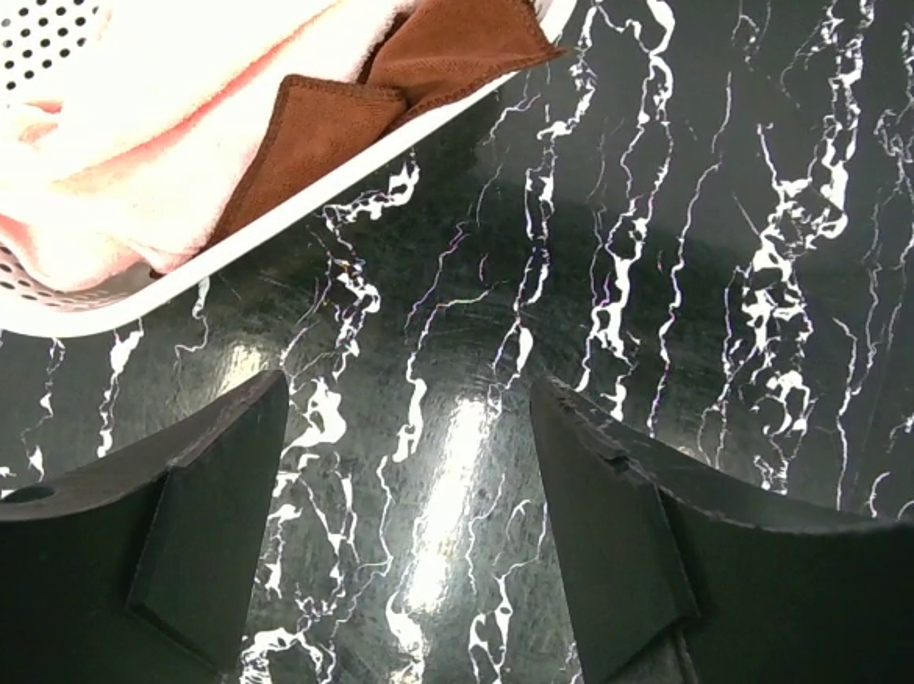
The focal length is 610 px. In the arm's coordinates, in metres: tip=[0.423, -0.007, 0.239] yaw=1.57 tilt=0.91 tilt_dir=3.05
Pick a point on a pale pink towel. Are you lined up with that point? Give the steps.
Pale pink towel: at (107, 175)
Going straight down, the gripper lands at: (372, 360)
Offset right in the image ≈ -0.134 m
Offset up in the image ≈ 0.093 m
Image right, in the arm's axes = (cos(yaw), sin(yaw)) = (cos(1.57), sin(1.57)) = (0.001, 1.000)
Image up, in the arm's axes = (-sin(yaw), cos(yaw)) = (-1.000, 0.001)
Move = offset right × image right + offset up × image up = -0.134 × (0.001, 1.000) + 0.093 × (-1.000, 0.001) = (-0.093, -0.134) m
Target = tip + move = (0.423, -0.007) + (-0.093, -0.134) = (0.330, -0.141) m
Length of the move = √((-0.093)² + (-0.134)²) = 0.163 m
Lined up (within 0.02 m)? 0.163 ≥ 0.02, so no
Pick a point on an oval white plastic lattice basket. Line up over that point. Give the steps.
Oval white plastic lattice basket: at (5, 5)
Going straight down, the gripper lands at: (372, 360)
Offset right in the image ≈ -0.214 m
Offset up in the image ≈ 0.204 m
Image right, in the arm's axes = (cos(yaw), sin(yaw)) = (cos(1.57), sin(1.57)) = (0.001, 1.000)
Image up, in the arm's axes = (-sin(yaw), cos(yaw)) = (-1.000, 0.001)
Move = offset right × image right + offset up × image up = -0.214 × (0.001, 1.000) + 0.204 × (-1.000, 0.001) = (-0.204, -0.214) m
Target = tip + move = (0.423, -0.007) + (-0.204, -0.214) = (0.219, -0.221) m
Length of the move = √((-0.204)² + (-0.214)²) = 0.296 m
Already lined up (within 0.02 m)? 0.296 ≥ 0.02, so no
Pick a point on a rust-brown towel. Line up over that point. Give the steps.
Rust-brown towel: at (474, 32)
Going straight down, the gripper lands at: (372, 360)
Offset right in the image ≈ 0.042 m
Offset up in the image ≈ 0.158 m
Image right, in the arm's axes = (cos(yaw), sin(yaw)) = (cos(1.57), sin(1.57)) = (0.001, 1.000)
Image up, in the arm's axes = (-sin(yaw), cos(yaw)) = (-1.000, 0.001)
Move = offset right × image right + offset up × image up = 0.042 × (0.001, 1.000) + 0.158 × (-1.000, 0.001) = (-0.158, 0.042) m
Target = tip + move = (0.423, -0.007) + (-0.158, 0.042) = (0.265, 0.035) m
Length of the move = √((-0.158)² + 0.042²) = 0.163 m
Already lined up (within 0.02 m)? 0.163 ≥ 0.02, so no
